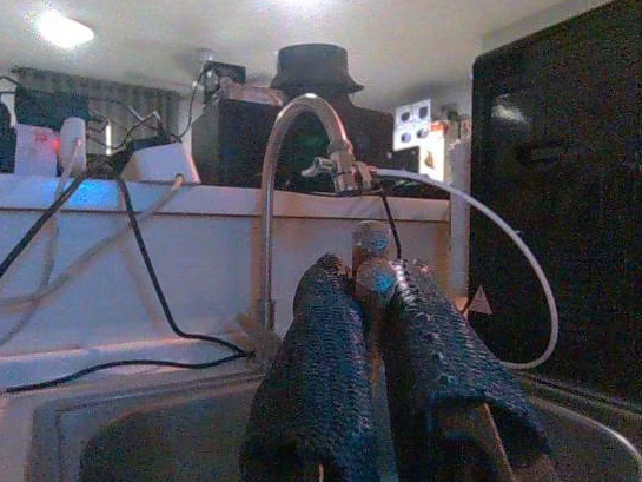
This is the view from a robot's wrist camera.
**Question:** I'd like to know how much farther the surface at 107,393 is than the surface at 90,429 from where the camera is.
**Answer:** The surface at 107,393 is farther by 2.8 inches.

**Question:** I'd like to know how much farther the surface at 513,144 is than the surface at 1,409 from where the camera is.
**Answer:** The surface at 513,144 is farther by 7.0 inches.

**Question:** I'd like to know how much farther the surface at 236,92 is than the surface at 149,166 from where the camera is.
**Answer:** The surface at 236,92 is farther by 8.1 inches.

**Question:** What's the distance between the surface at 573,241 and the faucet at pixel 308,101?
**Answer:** Roughly 14.5 inches in a straight line.

